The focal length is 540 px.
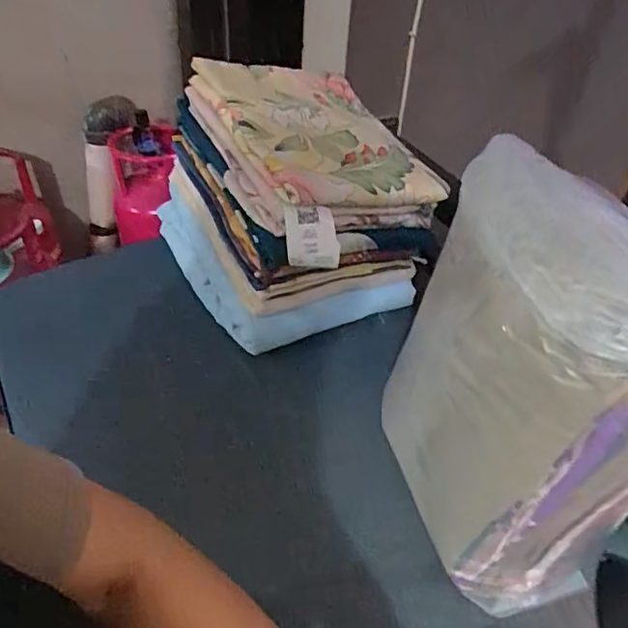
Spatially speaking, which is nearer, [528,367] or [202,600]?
[202,600]

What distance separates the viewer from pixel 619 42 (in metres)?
1.091

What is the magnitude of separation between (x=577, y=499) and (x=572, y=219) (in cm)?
22.9

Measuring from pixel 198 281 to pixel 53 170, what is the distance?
1.217 m

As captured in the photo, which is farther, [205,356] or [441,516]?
[205,356]

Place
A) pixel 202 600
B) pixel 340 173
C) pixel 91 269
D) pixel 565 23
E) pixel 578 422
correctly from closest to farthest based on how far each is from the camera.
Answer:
pixel 202 600, pixel 578 422, pixel 340 173, pixel 91 269, pixel 565 23

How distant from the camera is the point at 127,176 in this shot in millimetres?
1674

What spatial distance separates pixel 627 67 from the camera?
44.96 inches

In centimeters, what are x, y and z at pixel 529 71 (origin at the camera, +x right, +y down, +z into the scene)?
(44.7, -50.1, 112.4)

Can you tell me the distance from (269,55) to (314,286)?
1.690ft

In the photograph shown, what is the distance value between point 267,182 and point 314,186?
0.204 ft

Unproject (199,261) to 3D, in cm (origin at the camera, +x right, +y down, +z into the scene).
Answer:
(-17.5, -8.1, 83.1)

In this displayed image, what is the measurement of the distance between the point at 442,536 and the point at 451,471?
74mm

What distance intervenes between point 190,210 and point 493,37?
66.6 cm

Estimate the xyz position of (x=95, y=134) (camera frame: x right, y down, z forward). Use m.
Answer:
(-0.641, -0.525, 1.590)

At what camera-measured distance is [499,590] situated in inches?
20.96

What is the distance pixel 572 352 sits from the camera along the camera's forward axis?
0.360 m

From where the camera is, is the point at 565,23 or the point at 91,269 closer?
the point at 91,269

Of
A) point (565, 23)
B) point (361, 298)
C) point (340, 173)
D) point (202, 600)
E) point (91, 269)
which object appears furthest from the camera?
point (565, 23)

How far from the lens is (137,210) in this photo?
5.741ft

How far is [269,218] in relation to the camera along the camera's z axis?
0.682 m

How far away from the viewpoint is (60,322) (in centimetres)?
86.2

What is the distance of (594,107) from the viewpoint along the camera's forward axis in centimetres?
122.3
